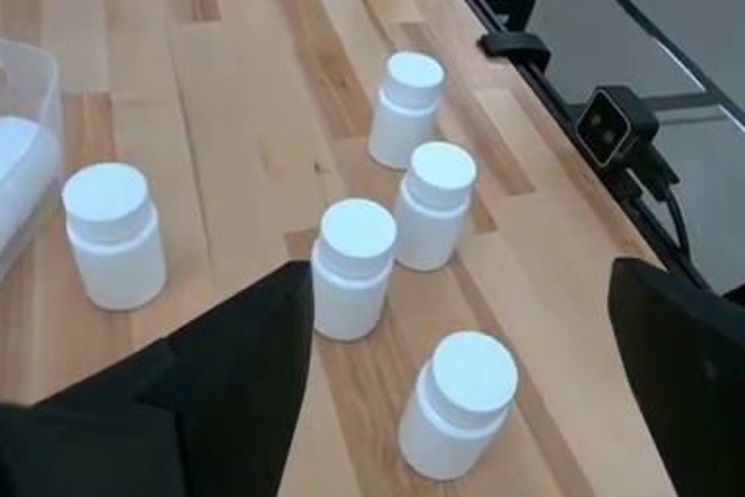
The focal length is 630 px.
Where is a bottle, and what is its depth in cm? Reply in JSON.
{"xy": [460, 397], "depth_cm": 24.4}
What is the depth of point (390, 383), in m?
0.318
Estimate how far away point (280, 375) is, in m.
0.086
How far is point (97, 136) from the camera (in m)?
0.398
